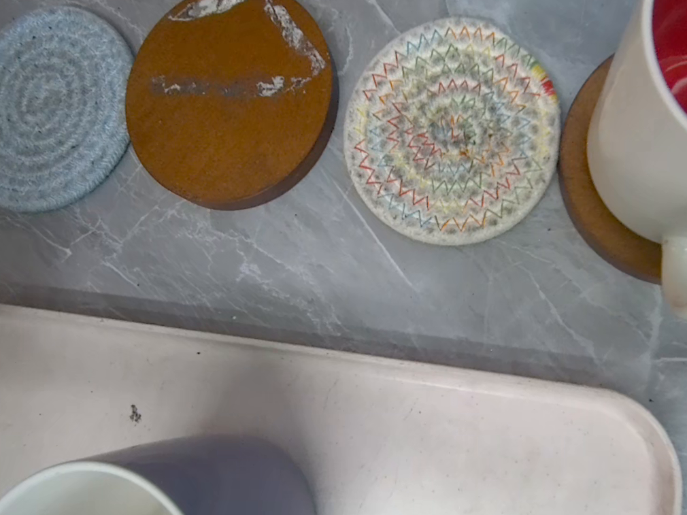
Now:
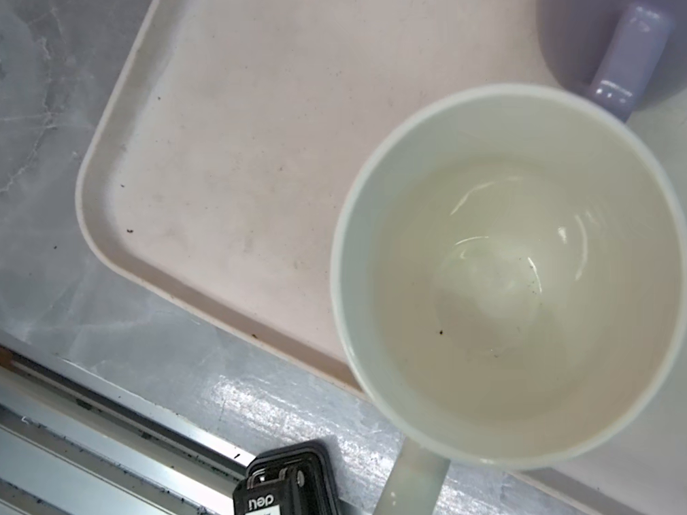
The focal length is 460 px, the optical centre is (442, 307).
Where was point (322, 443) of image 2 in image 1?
out of view
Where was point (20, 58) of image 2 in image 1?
out of view
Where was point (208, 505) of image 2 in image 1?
out of view
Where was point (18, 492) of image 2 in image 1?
out of view
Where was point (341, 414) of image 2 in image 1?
out of view
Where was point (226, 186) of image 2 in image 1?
out of view
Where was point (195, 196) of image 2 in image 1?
out of view
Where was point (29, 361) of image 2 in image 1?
out of view
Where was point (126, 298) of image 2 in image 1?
out of view
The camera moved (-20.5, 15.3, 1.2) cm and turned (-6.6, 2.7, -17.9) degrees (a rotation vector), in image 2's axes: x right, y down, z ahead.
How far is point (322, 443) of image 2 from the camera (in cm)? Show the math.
In image 1: out of view, so can't triangulate
Depth by eye ≈ 21.0 cm
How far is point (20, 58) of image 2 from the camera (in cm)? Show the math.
In image 1: out of view, so can't triangulate
Depth by eye ≈ 21.9 cm
